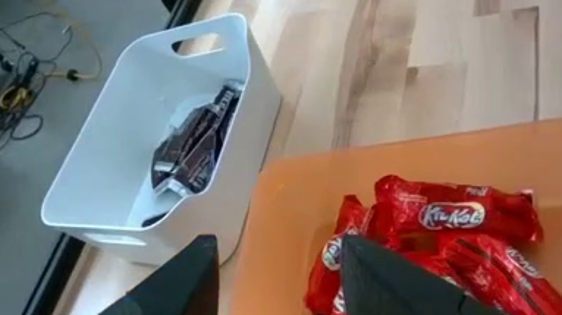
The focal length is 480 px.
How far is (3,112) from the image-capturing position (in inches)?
110.94

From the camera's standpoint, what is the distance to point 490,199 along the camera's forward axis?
0.845ft

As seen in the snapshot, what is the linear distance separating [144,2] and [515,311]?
9.409ft

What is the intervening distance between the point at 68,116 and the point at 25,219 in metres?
0.620

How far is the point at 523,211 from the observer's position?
25.4cm

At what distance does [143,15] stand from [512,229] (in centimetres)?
271.7

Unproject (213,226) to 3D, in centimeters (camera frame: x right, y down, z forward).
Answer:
(-4.7, 4.7, 31.9)

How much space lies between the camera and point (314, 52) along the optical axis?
1.439ft

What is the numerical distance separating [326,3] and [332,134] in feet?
0.541

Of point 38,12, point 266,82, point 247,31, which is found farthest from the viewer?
point 38,12

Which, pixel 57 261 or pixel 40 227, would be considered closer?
pixel 57 261

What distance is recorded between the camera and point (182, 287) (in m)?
0.076

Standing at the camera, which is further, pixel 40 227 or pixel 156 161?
pixel 40 227

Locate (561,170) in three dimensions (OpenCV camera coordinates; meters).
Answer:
(0.139, 0.007, 0.250)

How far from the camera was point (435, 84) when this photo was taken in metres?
0.358

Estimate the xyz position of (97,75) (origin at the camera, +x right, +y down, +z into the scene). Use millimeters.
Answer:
(-1002, -447, 2517)

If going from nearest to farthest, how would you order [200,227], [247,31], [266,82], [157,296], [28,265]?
[157,296], [200,227], [247,31], [266,82], [28,265]

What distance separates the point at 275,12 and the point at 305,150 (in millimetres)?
197

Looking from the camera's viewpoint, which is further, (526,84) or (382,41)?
(382,41)

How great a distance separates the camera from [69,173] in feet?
1.204

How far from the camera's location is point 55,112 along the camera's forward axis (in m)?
2.499

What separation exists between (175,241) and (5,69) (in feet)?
11.205

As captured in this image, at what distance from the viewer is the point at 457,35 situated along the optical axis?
14.80 inches
